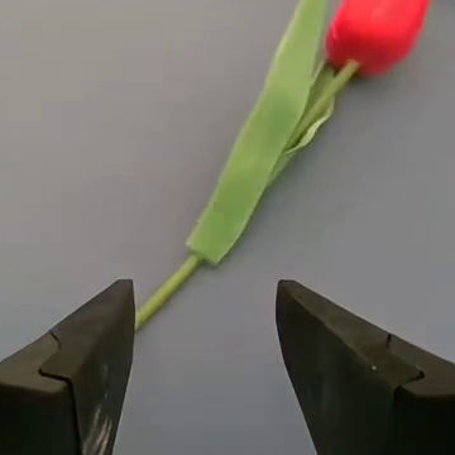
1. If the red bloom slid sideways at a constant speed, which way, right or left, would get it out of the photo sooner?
right
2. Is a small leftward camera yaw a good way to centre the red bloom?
no
